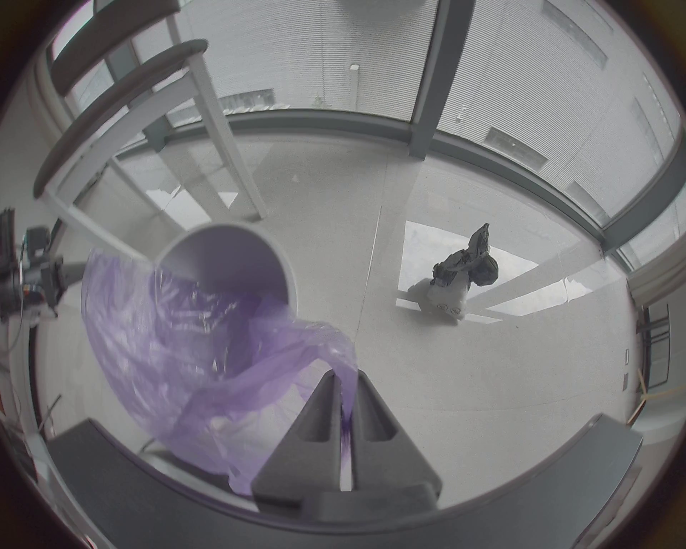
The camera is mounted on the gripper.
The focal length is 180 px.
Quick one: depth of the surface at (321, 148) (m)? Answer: 0.619 meters
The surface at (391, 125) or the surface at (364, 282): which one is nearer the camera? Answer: The surface at (364, 282)
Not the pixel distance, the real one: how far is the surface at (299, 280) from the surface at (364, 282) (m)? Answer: 0.155 meters
